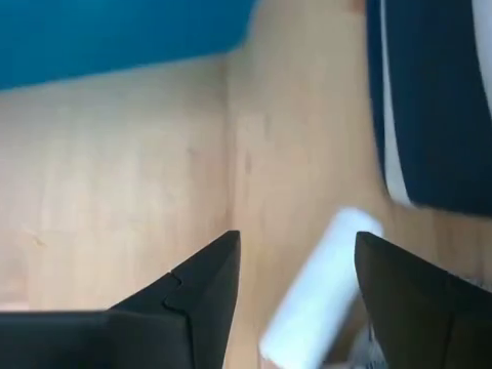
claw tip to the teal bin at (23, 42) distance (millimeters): 132
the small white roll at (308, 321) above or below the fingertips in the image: below
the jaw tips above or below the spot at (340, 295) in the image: above
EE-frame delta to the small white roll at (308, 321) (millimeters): 7 to the right, 65 down, 34 forward
